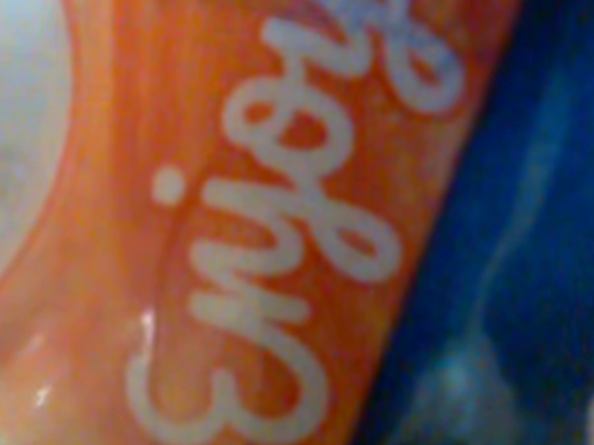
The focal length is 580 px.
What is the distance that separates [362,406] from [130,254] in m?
0.052

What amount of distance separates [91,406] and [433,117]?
0.082 metres

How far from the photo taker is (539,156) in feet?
0.348

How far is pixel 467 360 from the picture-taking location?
0.366 ft

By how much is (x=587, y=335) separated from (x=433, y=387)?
2.8 cm

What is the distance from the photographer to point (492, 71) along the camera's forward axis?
10.4 centimetres

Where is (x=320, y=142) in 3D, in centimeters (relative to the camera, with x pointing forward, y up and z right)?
(10.7, 1.5, 0.4)

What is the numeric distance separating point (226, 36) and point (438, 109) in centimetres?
4.0

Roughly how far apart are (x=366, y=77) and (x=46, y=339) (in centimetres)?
7.8

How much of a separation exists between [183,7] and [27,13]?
28 millimetres

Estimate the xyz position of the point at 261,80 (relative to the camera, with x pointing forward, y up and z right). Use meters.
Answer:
(0.104, 0.026, -0.007)

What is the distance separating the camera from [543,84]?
0.342 feet

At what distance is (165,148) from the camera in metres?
0.105

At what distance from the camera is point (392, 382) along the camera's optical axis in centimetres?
11.2

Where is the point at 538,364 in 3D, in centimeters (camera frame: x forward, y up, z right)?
(11.2, -2.6, 4.3)

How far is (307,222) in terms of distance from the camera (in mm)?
109

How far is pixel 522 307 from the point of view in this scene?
0.110 meters

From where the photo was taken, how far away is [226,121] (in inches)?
4.13
